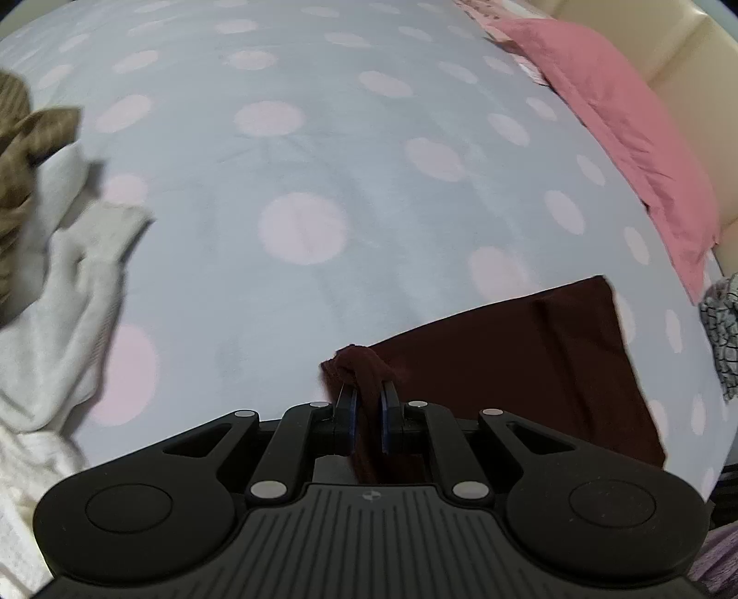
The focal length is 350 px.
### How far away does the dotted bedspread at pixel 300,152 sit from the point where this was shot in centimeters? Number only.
29.3

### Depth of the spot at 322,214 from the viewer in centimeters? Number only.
27.2

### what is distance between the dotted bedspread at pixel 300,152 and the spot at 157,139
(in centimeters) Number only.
14.7

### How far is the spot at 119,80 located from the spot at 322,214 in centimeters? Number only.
36.0

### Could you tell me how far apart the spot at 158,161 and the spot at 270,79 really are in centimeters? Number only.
17.6

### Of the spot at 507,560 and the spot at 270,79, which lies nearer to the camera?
spot at 507,560

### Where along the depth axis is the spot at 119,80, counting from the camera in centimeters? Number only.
27.9

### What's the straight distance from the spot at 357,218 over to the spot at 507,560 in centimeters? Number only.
26.7

